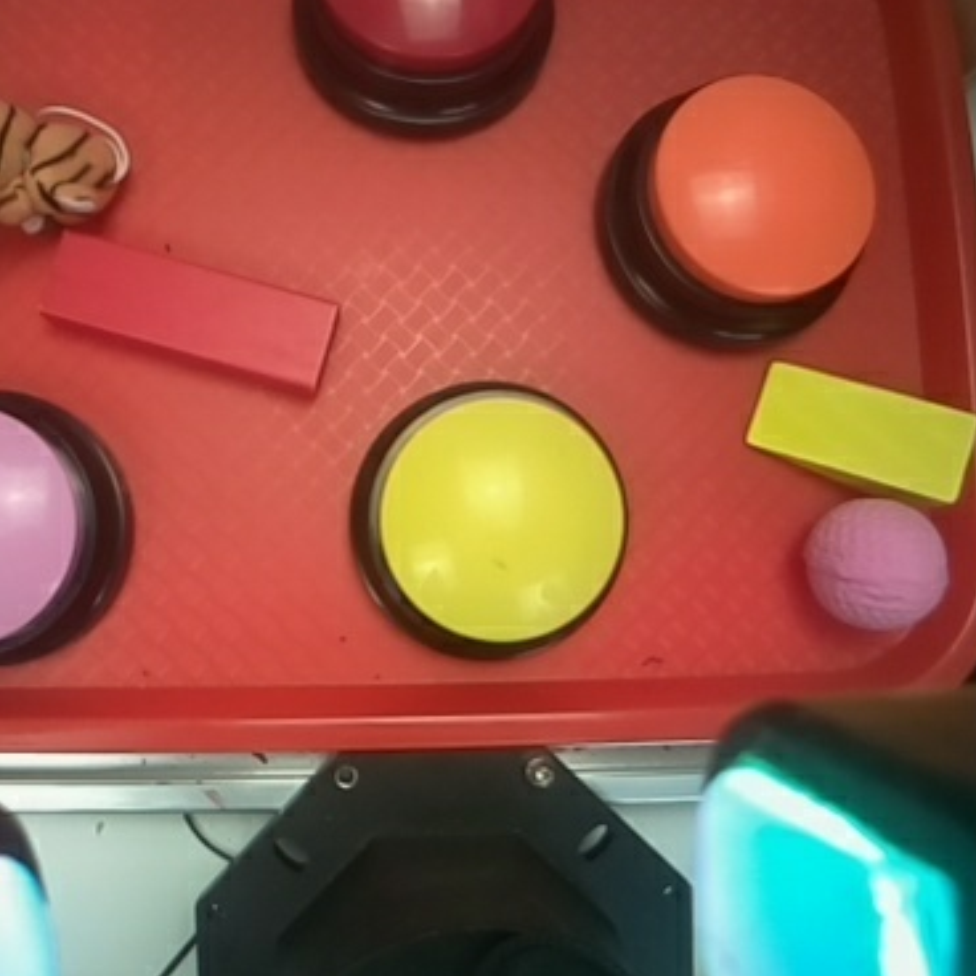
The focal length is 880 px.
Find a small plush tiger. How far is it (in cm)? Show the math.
Position in the image: (19, 163)
Edge pixels: (22, 229), (30, 112)
Apparent size = √((30 − 22)² + (229 − 112)²) = 117 px
Real size ≈ 3.2 cm
Distance from the camera = focal length × real size / apparent size = 880 × 3.2 / 117 = 24.1 cm
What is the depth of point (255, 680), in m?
0.272
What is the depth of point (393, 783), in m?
0.261
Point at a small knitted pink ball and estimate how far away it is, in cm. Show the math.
Position in the image: (873, 563)
Edge pixels: (804, 566), (948, 566)
Apparent size = 948 − 804 = 144 px
Real size ≈ 4.2 cm
Distance from the camera = focal length × real size / apparent size = 880 × 4.2 / 144 = 25.7 cm
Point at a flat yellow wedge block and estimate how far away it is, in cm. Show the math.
Position in the image: (865, 433)
Edge pixels: (756, 406), (969, 463)
Apparent size = √((969 − 756)² + (463 − 406)²) = 220 px
Real size ≈ 6.7 cm
Distance from the camera = focal length × real size / apparent size = 880 × 6.7 / 220 = 26.8 cm
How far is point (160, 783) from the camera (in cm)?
28.0
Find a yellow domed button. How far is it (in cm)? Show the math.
Position in the image: (494, 518)
Edge pixels: (490, 385), (490, 656)
Apparent size = 656 − 385 = 271 px
Real size ≈ 7.6 cm
Distance from the camera = focal length × real size / apparent size = 880 × 7.6 / 271 = 24.7 cm
